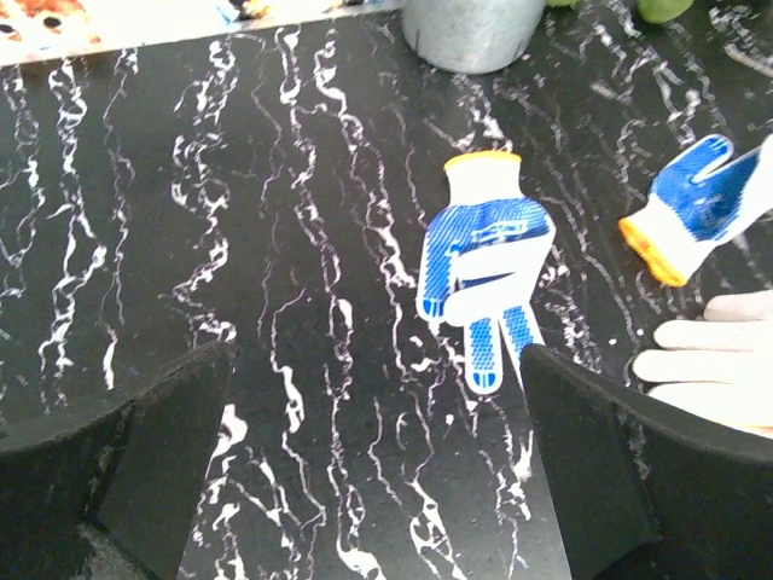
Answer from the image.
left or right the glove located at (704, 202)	Right.
